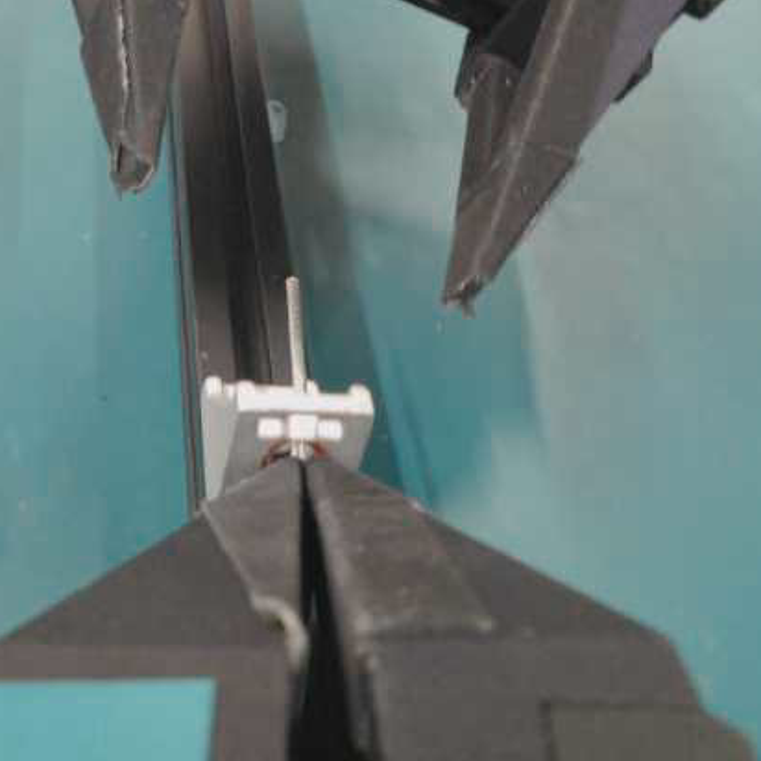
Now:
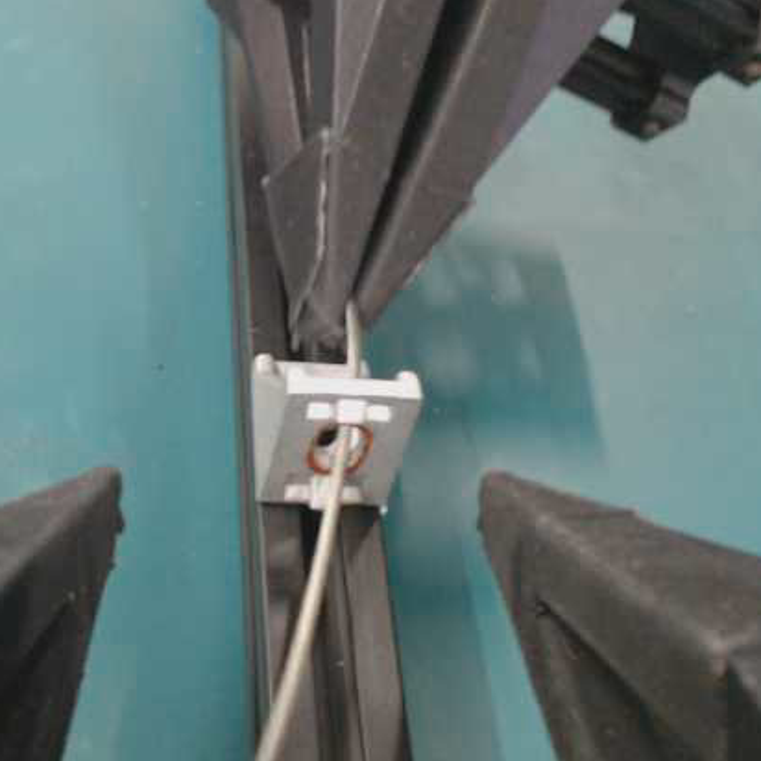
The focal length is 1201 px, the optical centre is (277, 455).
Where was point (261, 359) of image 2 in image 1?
[210, 382]
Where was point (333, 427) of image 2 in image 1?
[285, 445]
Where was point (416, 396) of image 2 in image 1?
[368, 411]
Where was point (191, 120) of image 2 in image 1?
hidden
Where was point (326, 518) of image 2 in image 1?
hidden
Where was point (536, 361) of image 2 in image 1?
[484, 384]
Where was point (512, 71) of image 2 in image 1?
moved
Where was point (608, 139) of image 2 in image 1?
hidden
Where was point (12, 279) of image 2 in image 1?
out of view
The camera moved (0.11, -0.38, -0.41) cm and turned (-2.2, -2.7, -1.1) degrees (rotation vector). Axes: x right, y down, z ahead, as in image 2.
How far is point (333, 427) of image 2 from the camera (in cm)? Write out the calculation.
In image 1: (285, 445)
Lens distortion: small
Corrected for the turn = (285, 445) rotated by (2.2, 2.7, 1.1) degrees = (342, 399)
Disparity in y = 399 - 427 = -28 px
Pixels from centre = 399 - 455 = -56 px
Depth = (focal length · move down - pixels from centre · move ahead) / disparity = (1201 · (-0.38) - (-56) · (-0.41)) / (-28) = (-456.38 - 22.96) / (-28) = -479.34 / (-28) = 17.1 cm
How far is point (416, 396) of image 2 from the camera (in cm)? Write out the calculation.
In image 1: (368, 411)
Lens distortion: small
Corrected for the turn = (368, 411) rotated by (2.2, 2.7, 1.1) degrees = (427, 367)
Disparity in y = 367 - 396 = -29 px
Pixels from centre = 367 - 455 = -88 px
Depth = (focal length · move down - pixels from centre · move ahead) / disparity = (1201 · (-0.38) - (-88) · (-0.41)) / (-29) = (-456.38 - 36.08) / (-29) = -492.46 / (-29) = 17.0 cm
